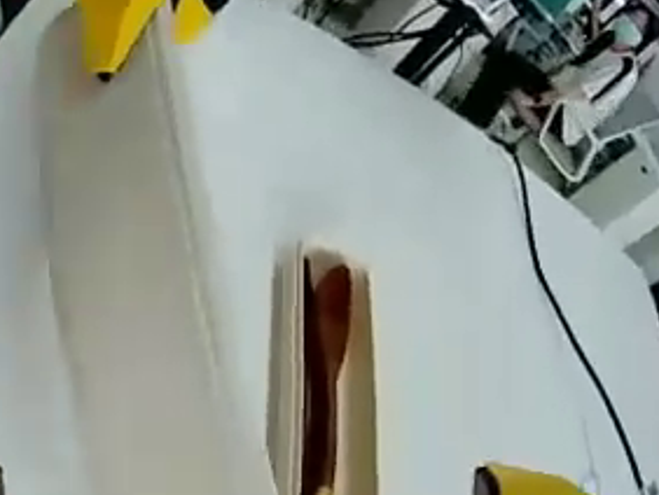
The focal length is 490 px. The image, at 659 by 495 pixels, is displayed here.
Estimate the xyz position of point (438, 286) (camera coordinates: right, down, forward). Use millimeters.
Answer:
(88, 30, 393)

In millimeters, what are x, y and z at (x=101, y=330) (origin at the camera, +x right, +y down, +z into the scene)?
(-61, 23, 122)

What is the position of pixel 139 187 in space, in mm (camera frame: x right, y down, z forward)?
(-50, -16, 124)

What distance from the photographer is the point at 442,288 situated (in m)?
0.396

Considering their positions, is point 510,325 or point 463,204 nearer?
point 510,325

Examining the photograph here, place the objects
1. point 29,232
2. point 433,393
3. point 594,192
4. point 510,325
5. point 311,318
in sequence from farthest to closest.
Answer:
1. point 594,192
2. point 510,325
3. point 433,393
4. point 311,318
5. point 29,232

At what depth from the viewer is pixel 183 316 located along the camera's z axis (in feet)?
0.384

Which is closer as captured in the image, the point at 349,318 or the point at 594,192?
the point at 349,318

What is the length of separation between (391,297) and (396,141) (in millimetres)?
190

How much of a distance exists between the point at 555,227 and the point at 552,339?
231 mm

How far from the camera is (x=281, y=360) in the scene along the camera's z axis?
0.260m

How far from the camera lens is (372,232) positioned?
37.4cm

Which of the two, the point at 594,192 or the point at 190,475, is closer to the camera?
the point at 190,475

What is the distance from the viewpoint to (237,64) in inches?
15.12

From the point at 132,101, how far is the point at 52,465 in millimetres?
147

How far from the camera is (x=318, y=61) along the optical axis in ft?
1.550

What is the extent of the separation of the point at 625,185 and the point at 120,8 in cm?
398.4

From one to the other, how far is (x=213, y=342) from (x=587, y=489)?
1.558 feet

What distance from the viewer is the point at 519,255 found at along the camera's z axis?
529mm

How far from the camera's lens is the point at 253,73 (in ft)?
1.284

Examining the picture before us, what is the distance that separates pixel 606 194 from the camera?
3.409 meters

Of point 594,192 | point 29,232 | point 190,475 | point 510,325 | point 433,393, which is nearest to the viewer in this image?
point 190,475

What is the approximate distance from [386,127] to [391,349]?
24.3cm
